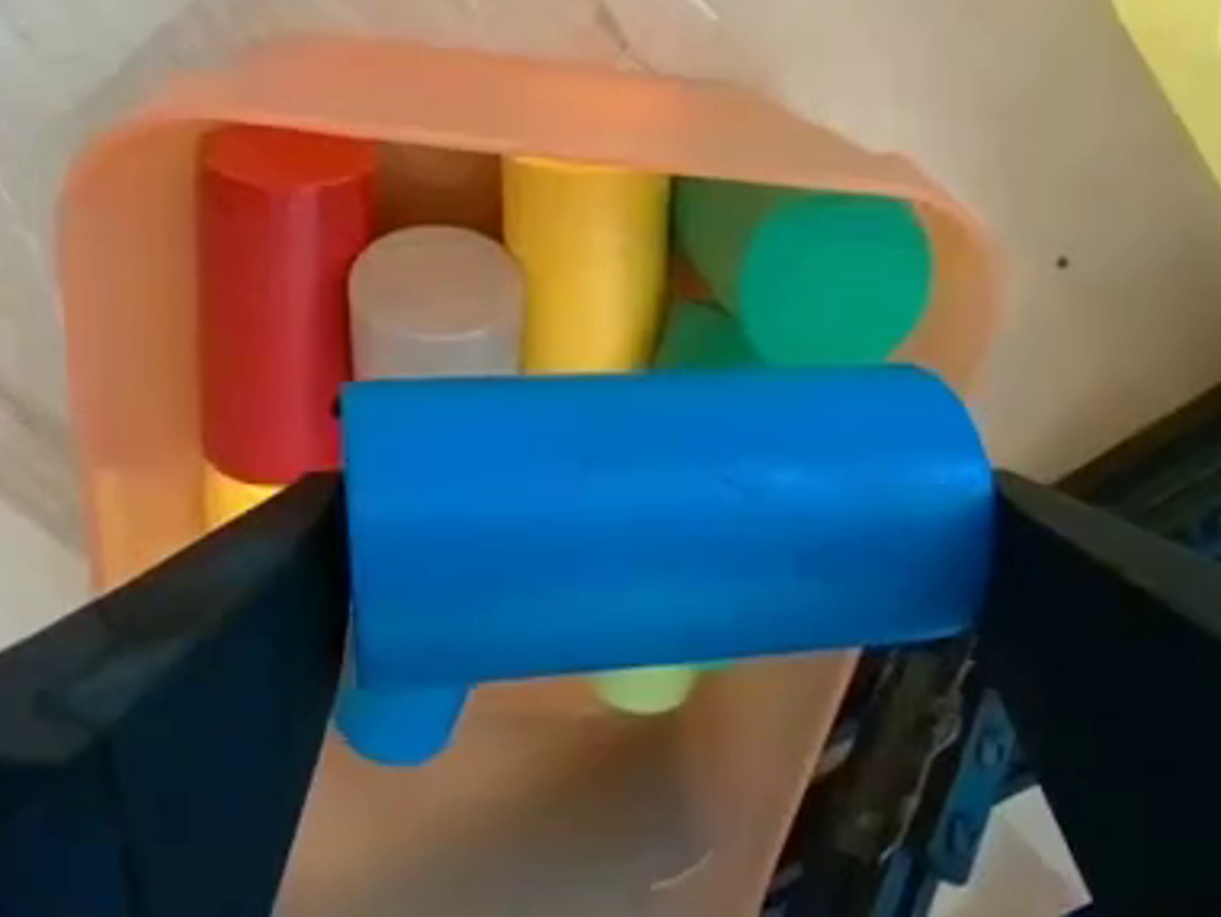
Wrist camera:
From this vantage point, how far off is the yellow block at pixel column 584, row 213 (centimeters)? ~17.2 cm
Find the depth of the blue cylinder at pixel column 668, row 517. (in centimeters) ~9.2 cm
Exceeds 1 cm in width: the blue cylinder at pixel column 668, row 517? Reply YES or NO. YES
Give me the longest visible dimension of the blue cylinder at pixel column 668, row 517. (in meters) ~0.059 m
